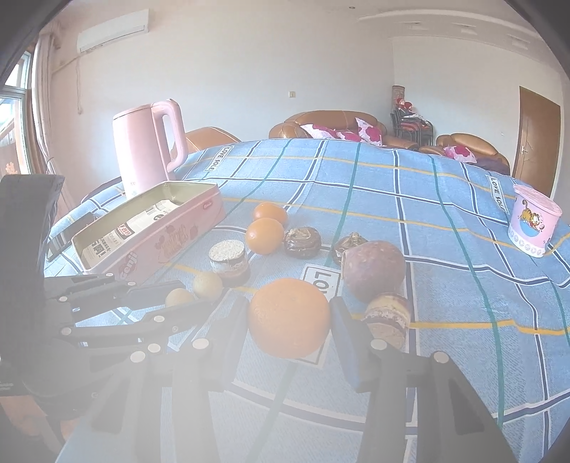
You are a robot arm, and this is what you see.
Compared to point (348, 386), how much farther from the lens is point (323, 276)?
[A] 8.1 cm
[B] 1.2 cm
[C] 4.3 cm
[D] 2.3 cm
A
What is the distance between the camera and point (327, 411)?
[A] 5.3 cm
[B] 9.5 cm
B
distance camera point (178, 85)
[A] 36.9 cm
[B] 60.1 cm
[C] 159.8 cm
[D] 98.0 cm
C
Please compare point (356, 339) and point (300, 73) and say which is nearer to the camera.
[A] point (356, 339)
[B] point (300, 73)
A
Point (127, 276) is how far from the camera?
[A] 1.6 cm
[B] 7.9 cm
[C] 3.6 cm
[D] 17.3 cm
D
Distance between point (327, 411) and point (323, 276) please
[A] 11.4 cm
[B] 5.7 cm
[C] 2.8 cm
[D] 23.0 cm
A
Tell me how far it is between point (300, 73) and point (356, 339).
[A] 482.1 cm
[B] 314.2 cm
B
